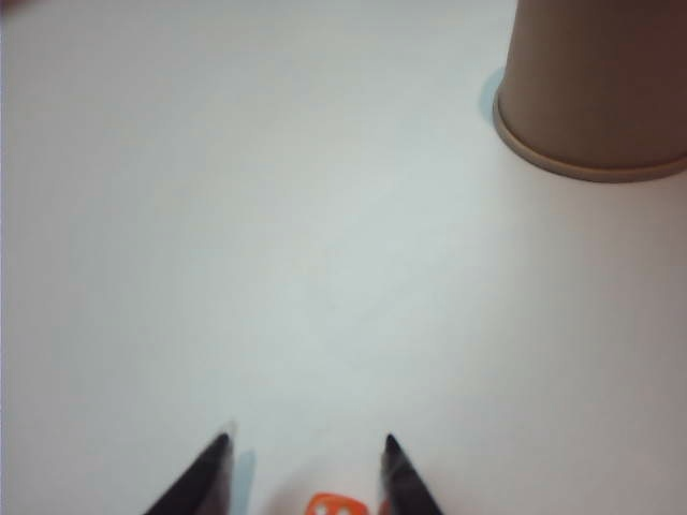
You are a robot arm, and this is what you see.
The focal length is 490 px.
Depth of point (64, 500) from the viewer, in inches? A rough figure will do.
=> It's 5in away.
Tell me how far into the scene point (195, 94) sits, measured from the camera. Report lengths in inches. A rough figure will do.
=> 9in, roughly.
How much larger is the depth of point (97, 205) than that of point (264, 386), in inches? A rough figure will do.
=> I'd say 2in.
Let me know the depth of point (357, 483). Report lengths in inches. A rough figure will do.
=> It's roughly 4in from the lens.
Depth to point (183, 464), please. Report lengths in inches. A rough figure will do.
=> 5in or so.
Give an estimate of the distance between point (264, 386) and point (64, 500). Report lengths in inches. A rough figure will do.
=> My estimate is 2in.
